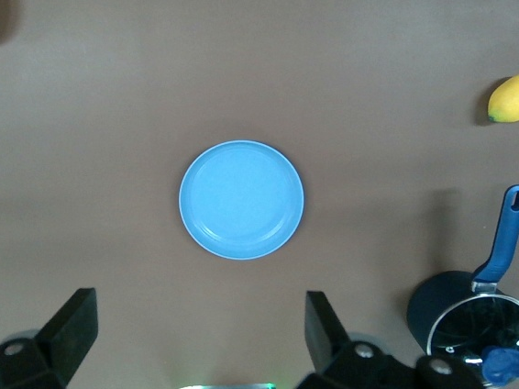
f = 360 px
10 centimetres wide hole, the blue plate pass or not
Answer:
no
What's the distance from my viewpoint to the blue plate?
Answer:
It's 57.6 centimetres away.
